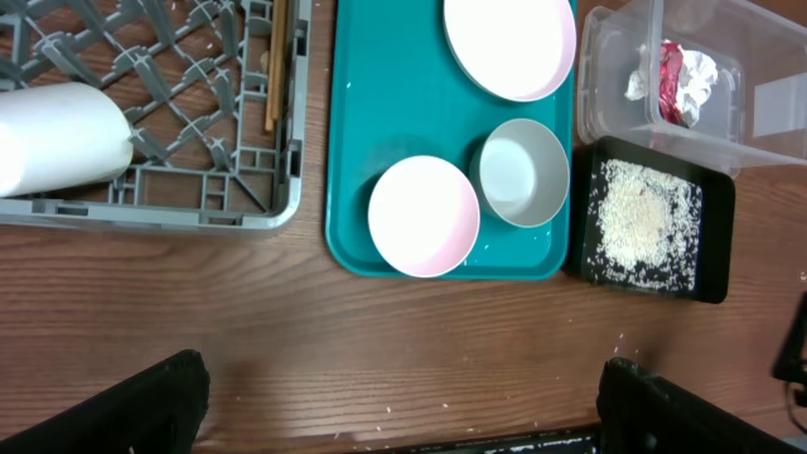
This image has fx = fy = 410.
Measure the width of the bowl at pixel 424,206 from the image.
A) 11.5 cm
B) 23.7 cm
A
